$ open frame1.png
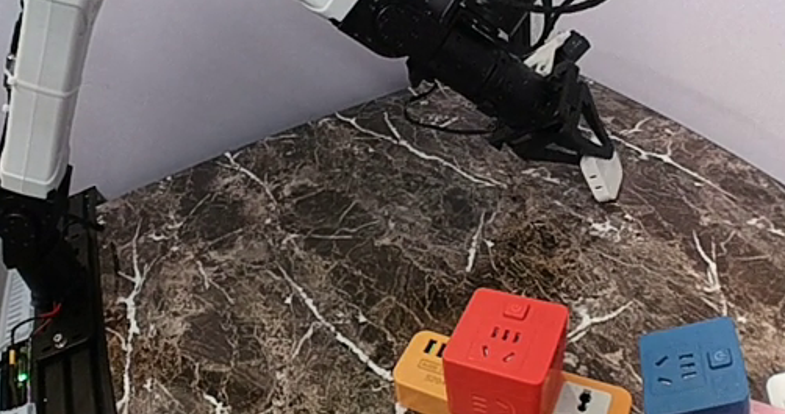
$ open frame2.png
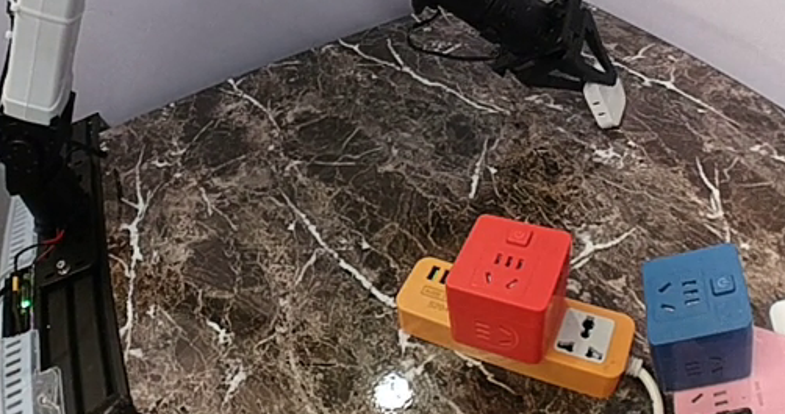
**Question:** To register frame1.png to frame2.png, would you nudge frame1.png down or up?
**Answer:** up

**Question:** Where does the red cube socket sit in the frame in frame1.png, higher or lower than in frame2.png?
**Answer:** lower

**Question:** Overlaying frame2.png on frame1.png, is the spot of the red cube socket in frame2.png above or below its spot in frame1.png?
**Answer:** above

